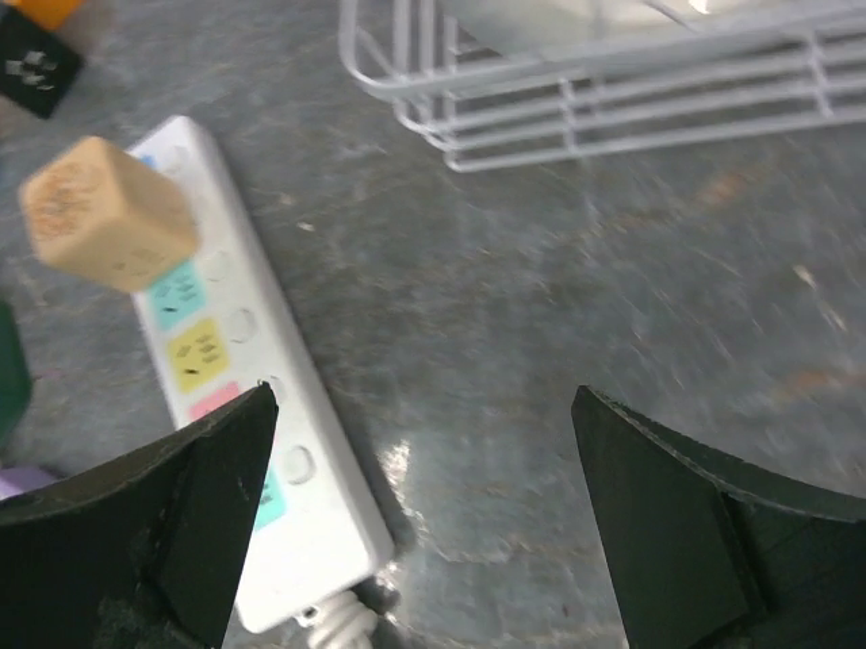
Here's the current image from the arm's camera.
Question: Lateral offset, tool tip to the green plug, in centimeters? A rough figure will do. Use a full sentence.
Answer: Laterally, the green plug lies away from the gripper tips by 15cm to the left.

Question: how far is the hand from the white power strip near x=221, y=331 at the finger tips
[centimeters] A rough figure will do. Use a full sentence.
Answer: Measured at the fingertips, my distance to the white power strip is 18cm.

Question: Is the green plug beyond where the jaws end up after a 1cm advance along their pointing direction?
Answer: Yes

